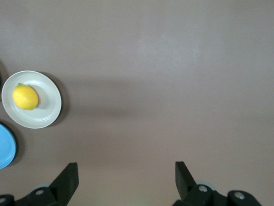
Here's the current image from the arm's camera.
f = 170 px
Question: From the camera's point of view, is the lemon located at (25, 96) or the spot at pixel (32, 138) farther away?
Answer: spot at pixel (32, 138)

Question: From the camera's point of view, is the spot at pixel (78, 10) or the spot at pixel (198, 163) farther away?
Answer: spot at pixel (198, 163)

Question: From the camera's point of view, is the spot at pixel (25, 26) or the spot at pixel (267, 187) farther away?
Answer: spot at pixel (267, 187)

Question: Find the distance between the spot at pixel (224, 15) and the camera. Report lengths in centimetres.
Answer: 50.6

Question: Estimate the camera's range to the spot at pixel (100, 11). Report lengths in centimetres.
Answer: 51.0

